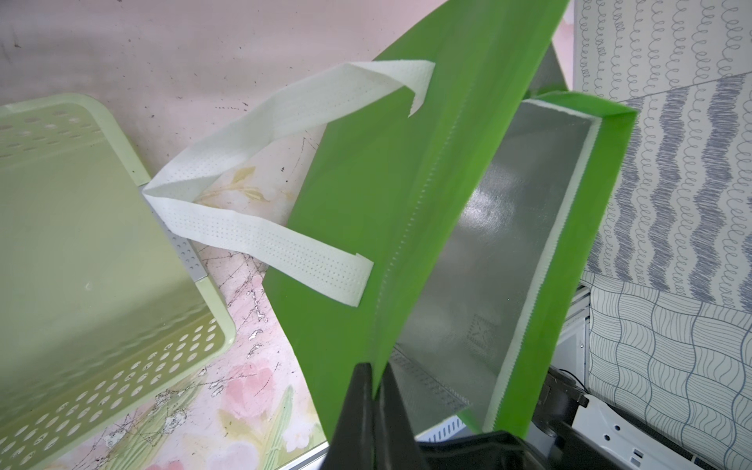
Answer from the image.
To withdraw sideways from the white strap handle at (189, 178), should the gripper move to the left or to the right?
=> Right.
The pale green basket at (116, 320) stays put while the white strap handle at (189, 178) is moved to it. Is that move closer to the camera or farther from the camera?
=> Farther.
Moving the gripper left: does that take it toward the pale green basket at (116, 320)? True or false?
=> True.
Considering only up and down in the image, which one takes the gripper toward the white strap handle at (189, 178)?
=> Up.
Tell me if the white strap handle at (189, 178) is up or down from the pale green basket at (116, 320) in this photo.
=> Up.
